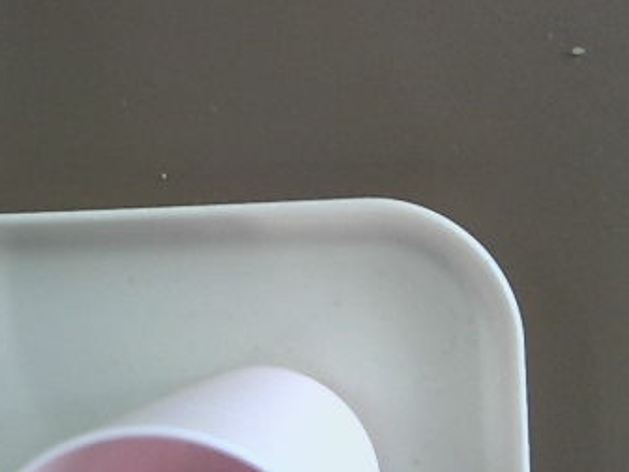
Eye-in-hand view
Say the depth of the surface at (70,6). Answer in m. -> approximately 0.228 metres
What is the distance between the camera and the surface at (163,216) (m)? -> approximately 0.227 metres
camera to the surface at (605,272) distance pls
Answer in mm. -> approximately 210 millimetres
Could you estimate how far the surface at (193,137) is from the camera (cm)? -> approximately 22.5 centimetres
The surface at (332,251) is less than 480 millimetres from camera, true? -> yep
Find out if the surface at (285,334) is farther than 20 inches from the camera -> nope
